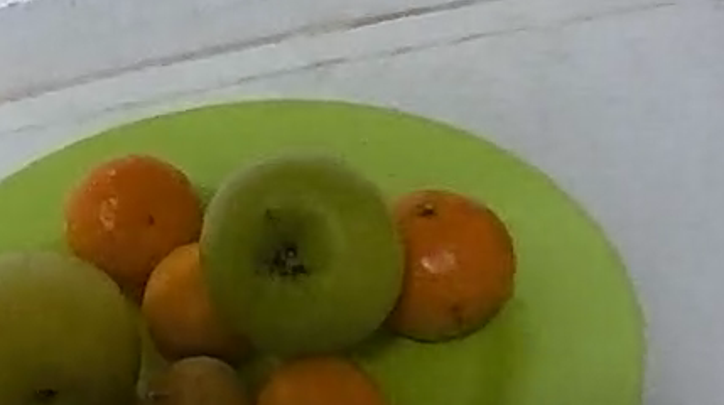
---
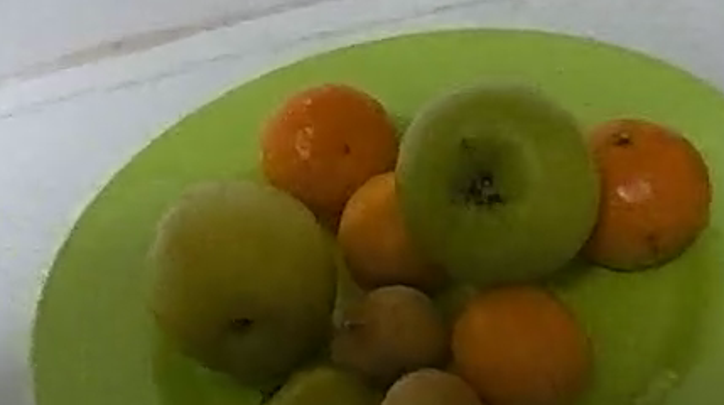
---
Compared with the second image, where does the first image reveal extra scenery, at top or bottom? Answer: top
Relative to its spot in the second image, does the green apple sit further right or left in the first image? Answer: left
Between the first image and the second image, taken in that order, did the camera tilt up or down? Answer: down
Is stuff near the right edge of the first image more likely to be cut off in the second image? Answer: yes
